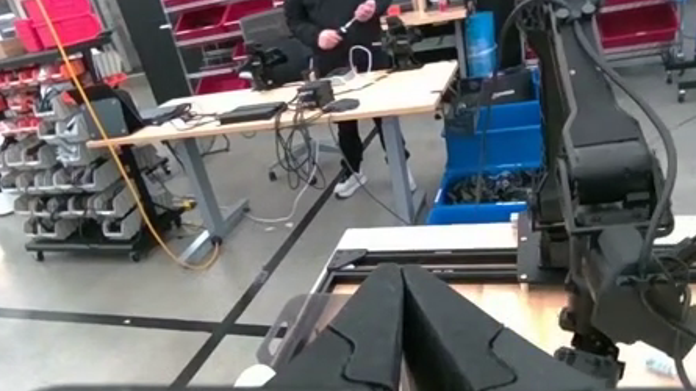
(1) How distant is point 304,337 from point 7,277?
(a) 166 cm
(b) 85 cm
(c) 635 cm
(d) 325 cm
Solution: (d)
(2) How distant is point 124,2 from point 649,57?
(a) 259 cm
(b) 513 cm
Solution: (b)
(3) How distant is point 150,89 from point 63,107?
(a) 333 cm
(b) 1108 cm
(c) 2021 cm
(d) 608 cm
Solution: (a)
